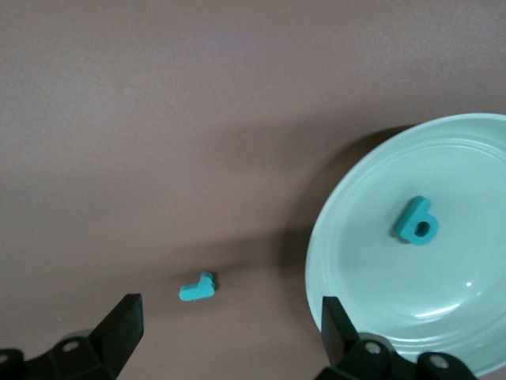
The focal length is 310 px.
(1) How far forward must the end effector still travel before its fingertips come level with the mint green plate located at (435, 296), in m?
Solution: roughly 0.065 m
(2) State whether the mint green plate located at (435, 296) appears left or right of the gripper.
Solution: right
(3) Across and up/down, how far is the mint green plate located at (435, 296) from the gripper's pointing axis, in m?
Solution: 0.150 m right, then 0.029 m down
